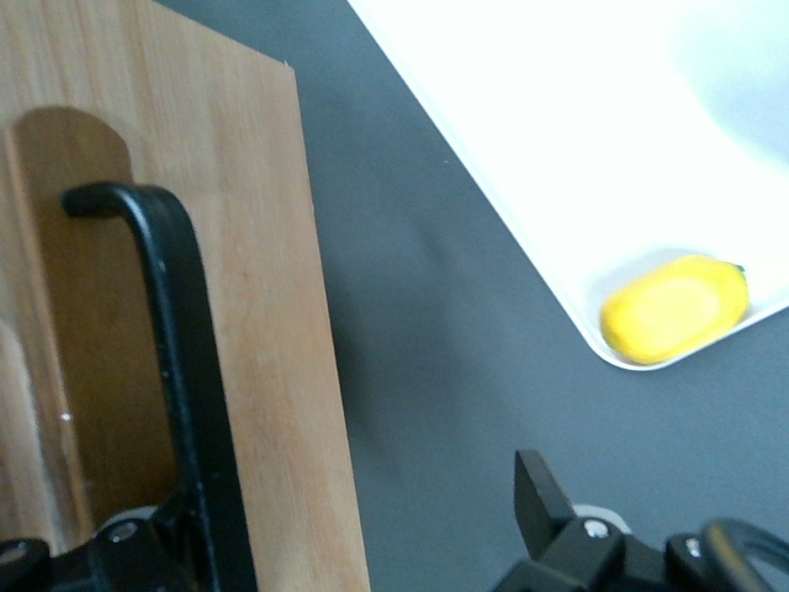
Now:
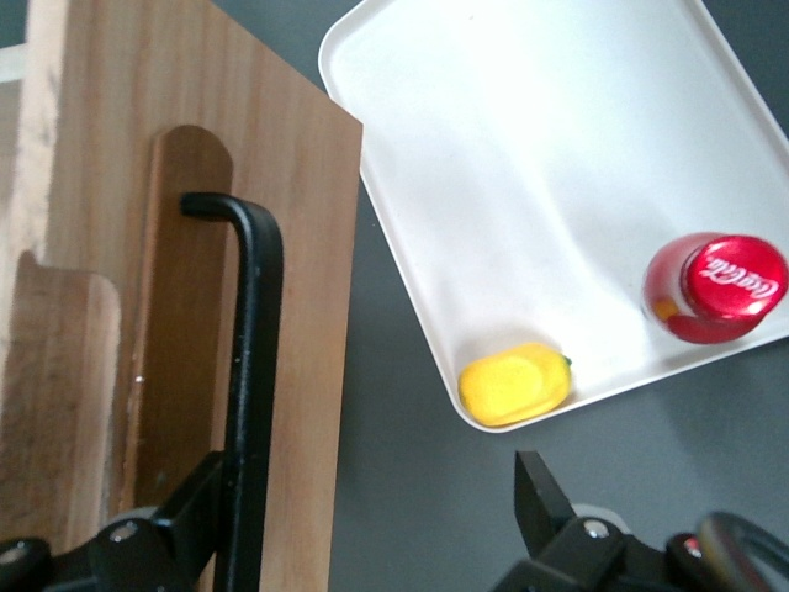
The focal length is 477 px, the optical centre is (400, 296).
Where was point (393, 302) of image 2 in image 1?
[495, 246]
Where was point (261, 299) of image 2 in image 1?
moved
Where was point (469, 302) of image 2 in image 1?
[590, 227]
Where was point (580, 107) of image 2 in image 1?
out of view
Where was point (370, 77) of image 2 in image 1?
out of view
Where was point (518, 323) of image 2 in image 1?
[658, 239]
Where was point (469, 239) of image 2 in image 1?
[576, 153]
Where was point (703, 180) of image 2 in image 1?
out of view
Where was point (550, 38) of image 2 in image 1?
out of view
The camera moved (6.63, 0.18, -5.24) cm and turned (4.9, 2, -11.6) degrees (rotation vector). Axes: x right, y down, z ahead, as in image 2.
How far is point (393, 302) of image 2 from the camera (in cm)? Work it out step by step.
Match in image 1: (495, 246)
Lens distortion: small
Corrected for the turn = (495, 246) rotated by (-4.9, -2, 11.6) degrees = (482, 305)
Disparity in x = 482 - 393 = 89 px
Pixels from centre = 482 - 400 = 82 px
Depth = (focal length * move right - pixels from centre * move ahead) / disparity = (477 * 6.63 - 82 * (-5.24)) / 89 = (3162.51 - (-429.68)) / 89 = 3592.19 / 89 = 40.4 cm
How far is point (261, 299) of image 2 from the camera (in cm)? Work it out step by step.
Match in image 1: it moved, so can't triangulate
Depth ~ 12.7 cm
